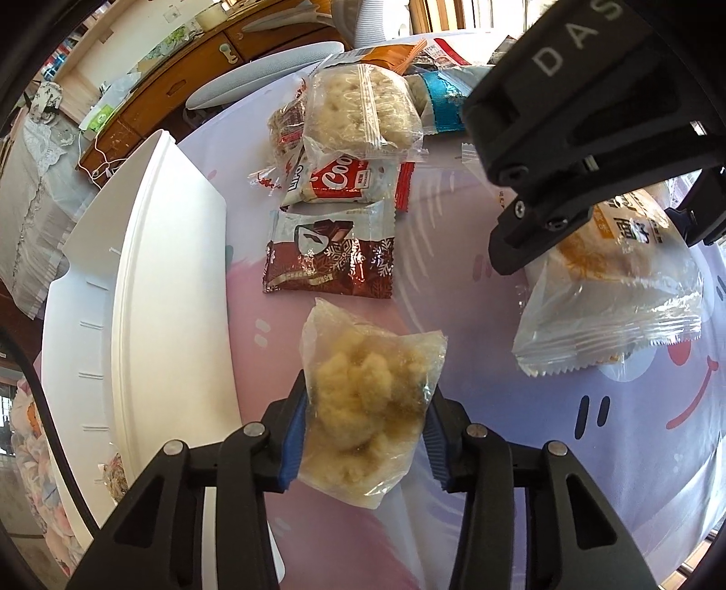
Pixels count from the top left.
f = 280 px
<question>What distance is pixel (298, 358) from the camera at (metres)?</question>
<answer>~0.148 m</answer>
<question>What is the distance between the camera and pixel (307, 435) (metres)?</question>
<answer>~0.104 m</answer>
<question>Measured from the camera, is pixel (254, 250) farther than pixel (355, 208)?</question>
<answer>Yes</answer>
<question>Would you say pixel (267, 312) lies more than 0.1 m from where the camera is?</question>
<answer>Yes</answer>
